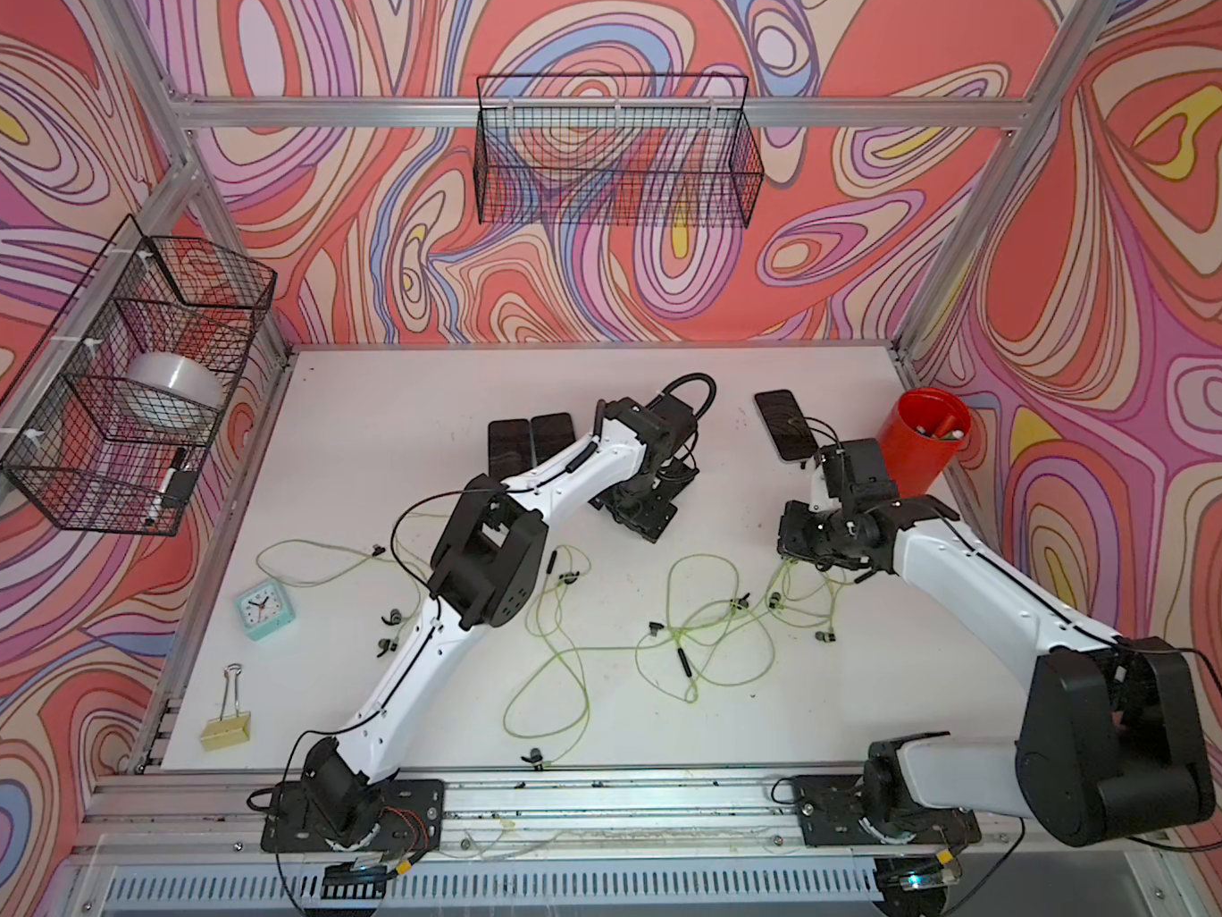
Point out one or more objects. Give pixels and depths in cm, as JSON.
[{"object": "small teal alarm clock", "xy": [267, 606], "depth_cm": 89.3}]
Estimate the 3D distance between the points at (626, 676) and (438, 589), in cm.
34.1
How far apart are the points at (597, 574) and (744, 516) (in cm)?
25.0
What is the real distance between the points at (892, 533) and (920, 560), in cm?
3.5
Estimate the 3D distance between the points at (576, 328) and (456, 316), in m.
0.23
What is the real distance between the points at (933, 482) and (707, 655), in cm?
45.7
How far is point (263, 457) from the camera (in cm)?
107.7
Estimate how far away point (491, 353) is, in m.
1.27
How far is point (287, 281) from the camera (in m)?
1.15
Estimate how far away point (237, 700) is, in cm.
83.0
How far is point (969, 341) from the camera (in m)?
1.08
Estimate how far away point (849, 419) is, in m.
1.11
